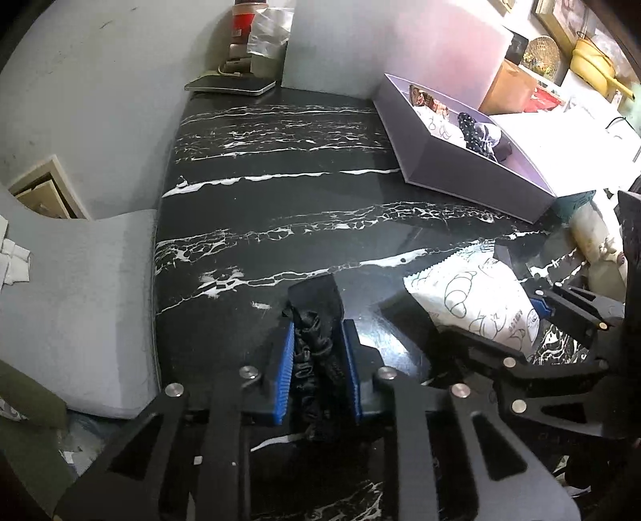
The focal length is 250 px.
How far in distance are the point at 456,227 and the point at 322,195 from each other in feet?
0.467

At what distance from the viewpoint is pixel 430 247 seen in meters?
0.205

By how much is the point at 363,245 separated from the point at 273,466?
0.551ft

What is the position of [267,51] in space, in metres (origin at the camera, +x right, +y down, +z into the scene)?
(-0.092, -0.376, 0.319)

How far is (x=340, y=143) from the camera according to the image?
0.273 metres

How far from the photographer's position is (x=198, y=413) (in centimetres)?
6.3

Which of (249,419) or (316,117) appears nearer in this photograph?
(249,419)

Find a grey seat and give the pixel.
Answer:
(80, 301)

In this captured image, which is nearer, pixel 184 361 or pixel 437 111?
pixel 184 361

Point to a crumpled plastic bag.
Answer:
(268, 28)

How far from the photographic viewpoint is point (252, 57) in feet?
1.106

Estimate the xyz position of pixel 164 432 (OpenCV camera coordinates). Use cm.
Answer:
(-4.4, 4.9, 4.8)

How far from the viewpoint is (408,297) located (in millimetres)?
173

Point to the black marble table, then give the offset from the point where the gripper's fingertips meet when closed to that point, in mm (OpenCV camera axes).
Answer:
[280,209], offset (-31, -78, 69)

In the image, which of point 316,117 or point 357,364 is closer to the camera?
point 357,364

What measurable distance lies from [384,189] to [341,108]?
0.202 m

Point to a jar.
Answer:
(244, 24)

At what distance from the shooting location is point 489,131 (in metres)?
0.291

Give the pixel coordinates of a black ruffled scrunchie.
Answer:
(313,360)

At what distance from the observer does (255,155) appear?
0.234 metres

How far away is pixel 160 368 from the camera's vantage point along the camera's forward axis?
0.119 m

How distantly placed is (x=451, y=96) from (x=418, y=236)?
1.195 feet
